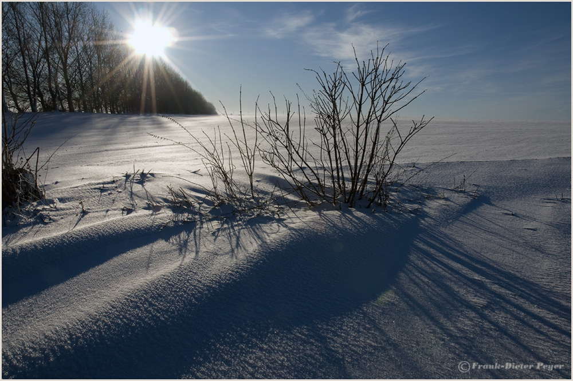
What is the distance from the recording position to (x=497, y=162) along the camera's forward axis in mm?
3605

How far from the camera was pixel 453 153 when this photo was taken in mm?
4293

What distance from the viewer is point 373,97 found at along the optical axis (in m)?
2.05

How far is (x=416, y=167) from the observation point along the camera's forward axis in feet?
11.9

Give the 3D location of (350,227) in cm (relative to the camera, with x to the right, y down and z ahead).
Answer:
(38, 22, 187)

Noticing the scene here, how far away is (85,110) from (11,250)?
20.5m

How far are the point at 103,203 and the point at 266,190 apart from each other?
1.25m

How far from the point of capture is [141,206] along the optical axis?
2.21 meters

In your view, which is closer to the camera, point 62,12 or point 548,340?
point 548,340

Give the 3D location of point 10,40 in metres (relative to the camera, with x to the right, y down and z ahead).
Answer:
(-11.69, -6.37, 13.38)

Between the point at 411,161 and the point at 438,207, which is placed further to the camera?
the point at 411,161

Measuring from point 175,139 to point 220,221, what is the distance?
5191 millimetres

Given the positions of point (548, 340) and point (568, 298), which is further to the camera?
point (568, 298)

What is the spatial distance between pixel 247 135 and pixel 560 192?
20.1 feet

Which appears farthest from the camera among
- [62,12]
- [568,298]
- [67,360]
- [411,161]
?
[62,12]

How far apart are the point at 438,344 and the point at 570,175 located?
3000 mm

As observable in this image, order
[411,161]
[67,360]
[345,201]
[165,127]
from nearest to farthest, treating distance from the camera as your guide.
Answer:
[67,360]
[345,201]
[411,161]
[165,127]

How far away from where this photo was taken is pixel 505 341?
106 cm

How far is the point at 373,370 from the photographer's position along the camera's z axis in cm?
98

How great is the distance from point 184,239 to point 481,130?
730cm

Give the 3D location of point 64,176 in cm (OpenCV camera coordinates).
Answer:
(-200, -13, 285)

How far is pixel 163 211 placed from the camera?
7.06 ft

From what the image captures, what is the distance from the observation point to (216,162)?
272 cm
